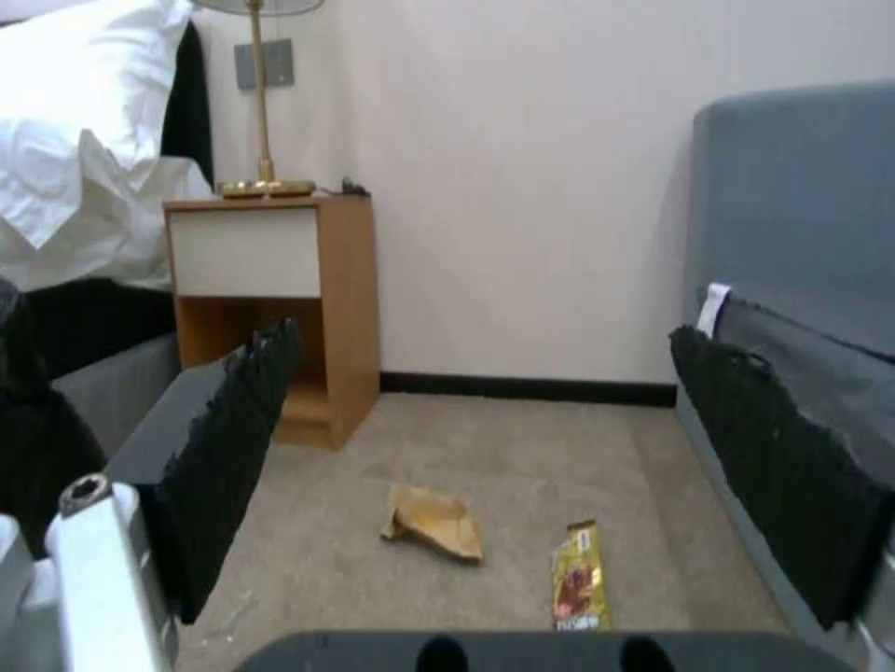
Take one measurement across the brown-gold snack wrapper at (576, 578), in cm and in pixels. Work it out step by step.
True span ≈ 7.5 cm
Opposite edges: (552, 582), (602, 574)
Span in pixels = √((602 − 552)² + (582 − 574)²) = 51 px
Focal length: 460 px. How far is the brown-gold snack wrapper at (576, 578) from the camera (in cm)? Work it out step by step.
Distance = focal length × true span / span in pixels = 460 × 7.5 / 51 = 67.6 cm
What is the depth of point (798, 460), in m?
0.08
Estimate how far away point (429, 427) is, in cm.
115.9
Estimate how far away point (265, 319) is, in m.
1.38
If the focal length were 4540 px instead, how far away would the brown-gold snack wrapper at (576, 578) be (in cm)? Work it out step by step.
Distance = focal length × true span / span in pixels = 4540 × 7.5 / 51 = 667.6 cm
